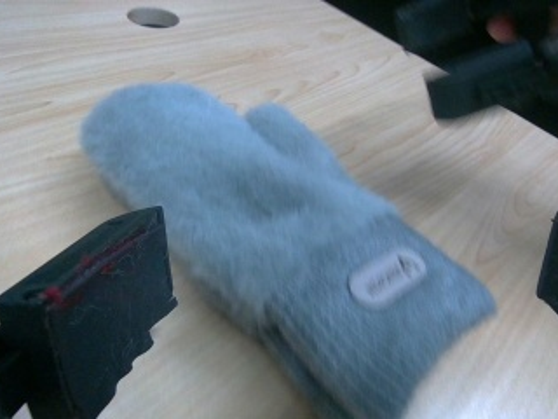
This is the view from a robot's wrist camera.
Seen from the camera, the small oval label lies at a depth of 14.7 centimetres.
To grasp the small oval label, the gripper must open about 1.6 centimetres.
